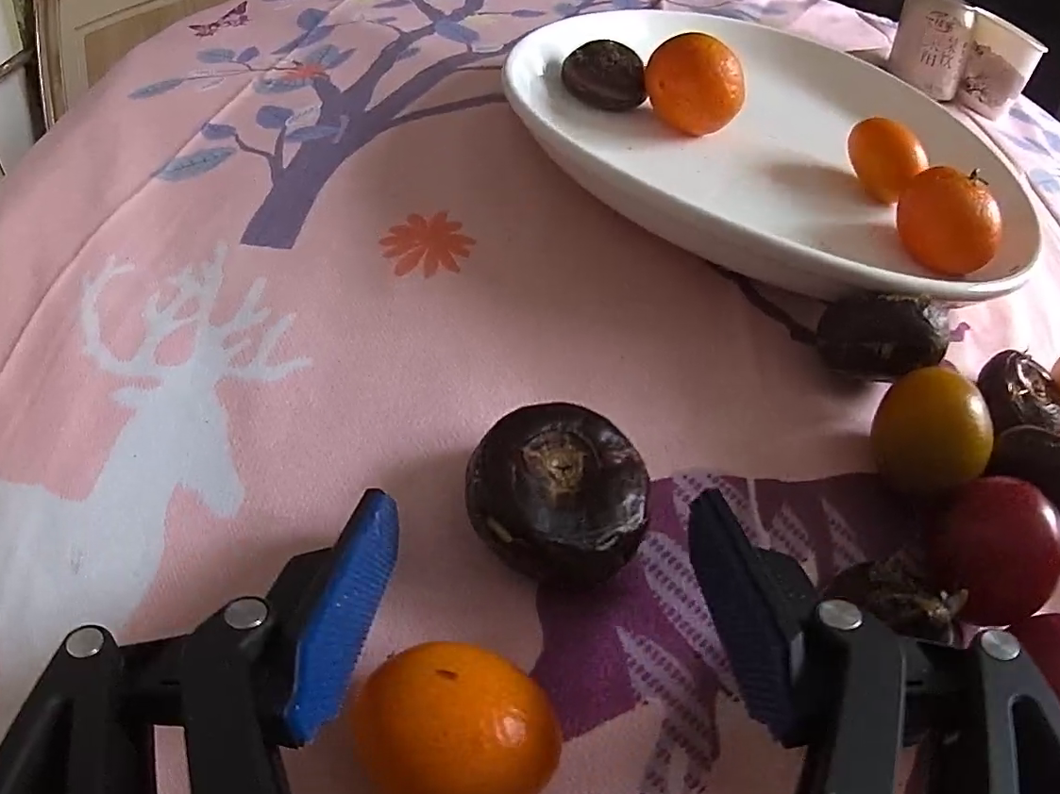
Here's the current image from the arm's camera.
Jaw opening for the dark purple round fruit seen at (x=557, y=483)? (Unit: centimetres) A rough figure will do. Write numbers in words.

Four centimetres.

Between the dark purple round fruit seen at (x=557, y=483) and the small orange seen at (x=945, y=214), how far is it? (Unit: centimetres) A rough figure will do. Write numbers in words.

Seventeen centimetres.

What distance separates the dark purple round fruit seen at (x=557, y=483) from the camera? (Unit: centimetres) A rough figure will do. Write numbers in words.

Twelve centimetres.

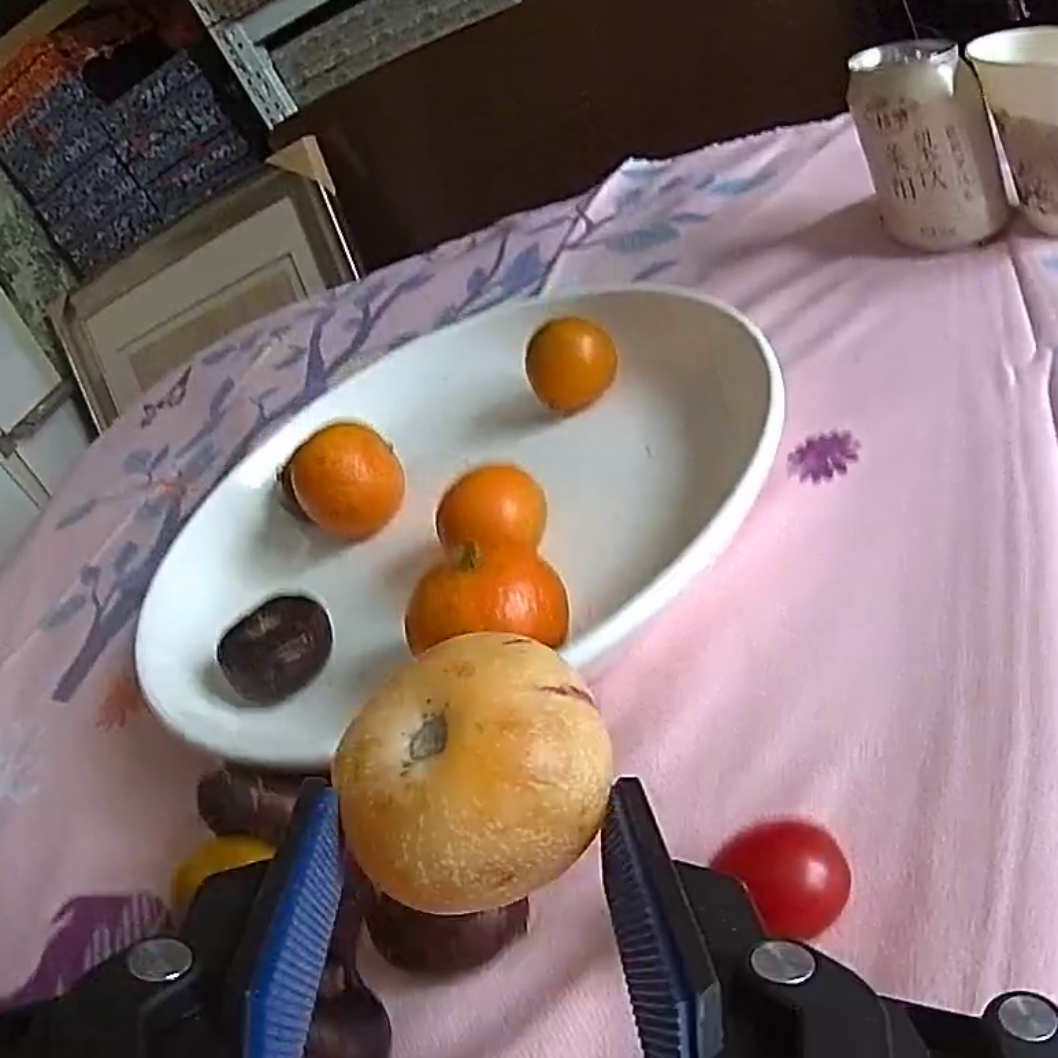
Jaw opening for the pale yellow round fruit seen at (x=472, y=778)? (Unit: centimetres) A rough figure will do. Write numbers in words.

Four centimetres.

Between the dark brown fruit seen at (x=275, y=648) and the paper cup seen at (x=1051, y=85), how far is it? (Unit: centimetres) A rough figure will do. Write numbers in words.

Thirty-seven centimetres.

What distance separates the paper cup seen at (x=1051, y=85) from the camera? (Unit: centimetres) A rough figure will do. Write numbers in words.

Twenty-three centimetres.

